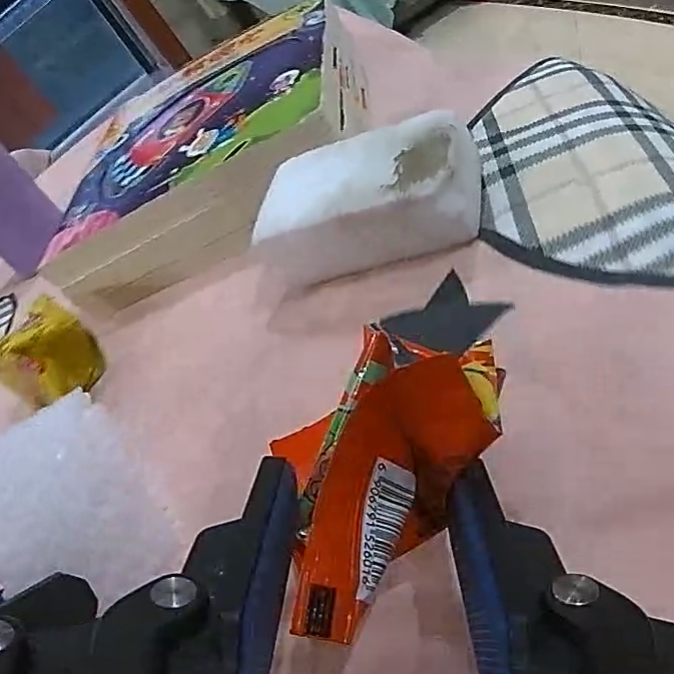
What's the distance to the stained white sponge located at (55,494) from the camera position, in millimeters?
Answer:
The camera is 157 millimeters from the stained white sponge located at (55,494).
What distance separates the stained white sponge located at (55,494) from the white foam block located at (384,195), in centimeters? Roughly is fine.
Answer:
They're about 14 centimeters apart.
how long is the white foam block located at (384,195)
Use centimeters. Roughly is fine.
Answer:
9 centimeters.
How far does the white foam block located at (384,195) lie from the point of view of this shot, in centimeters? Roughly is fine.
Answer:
Around 20 centimeters.
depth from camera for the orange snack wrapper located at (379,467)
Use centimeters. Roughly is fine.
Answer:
11 centimeters from the camera.
